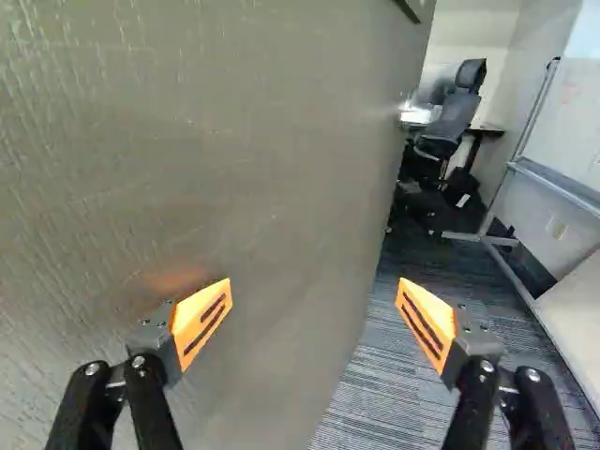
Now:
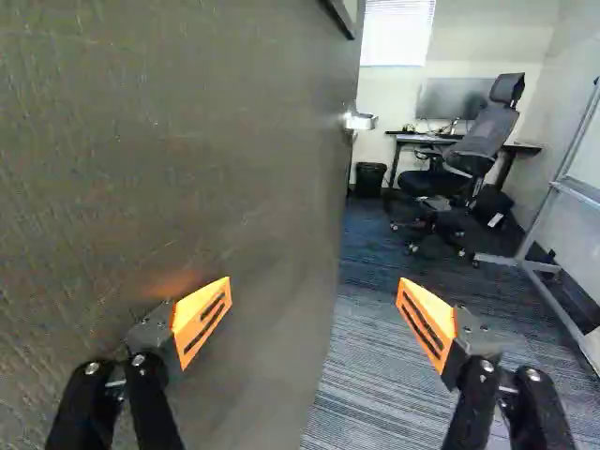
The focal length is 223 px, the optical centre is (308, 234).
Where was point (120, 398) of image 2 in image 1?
on the gripper
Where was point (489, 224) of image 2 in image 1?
[458, 205]
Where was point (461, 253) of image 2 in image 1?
[431, 232]
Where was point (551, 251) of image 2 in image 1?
[511, 227]
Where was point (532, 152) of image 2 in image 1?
[495, 135]
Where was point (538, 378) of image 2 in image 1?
on the gripper
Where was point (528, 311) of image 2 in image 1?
[487, 280]
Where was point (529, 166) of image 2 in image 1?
[493, 149]
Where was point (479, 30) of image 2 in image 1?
[448, 15]
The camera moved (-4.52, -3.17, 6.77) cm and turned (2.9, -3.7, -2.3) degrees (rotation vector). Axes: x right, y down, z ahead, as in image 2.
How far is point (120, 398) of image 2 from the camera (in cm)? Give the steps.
Same point in image 1: it moves with the camera, so can't triangulate
Depth ≈ 10.2 cm
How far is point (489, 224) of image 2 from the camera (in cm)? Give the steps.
Same point in image 1: (458, 205)
Lens distortion: small
Without the rotation = (458, 205) rotated by (-2.9, 3.7, 2.3) degrees = (480, 222)
Parallax in x = 480 − 489 = -9 px, too small to triangulate
Depth ≈ 213.3 cm
